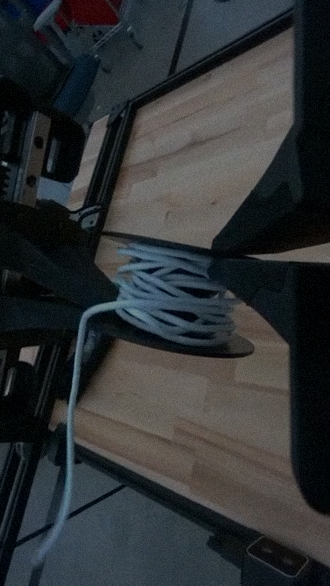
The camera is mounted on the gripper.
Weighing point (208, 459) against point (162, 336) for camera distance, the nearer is point (162, 336).
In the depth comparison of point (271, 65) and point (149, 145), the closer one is point (271, 65).
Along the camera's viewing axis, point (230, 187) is 48 centimetres out.
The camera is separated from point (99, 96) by 283 centimetres.
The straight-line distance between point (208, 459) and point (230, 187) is 38 centimetres.
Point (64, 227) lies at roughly 17 centimetres from the camera.
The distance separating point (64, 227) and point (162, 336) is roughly 9 centimetres.
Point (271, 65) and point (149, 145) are 27 centimetres apart.
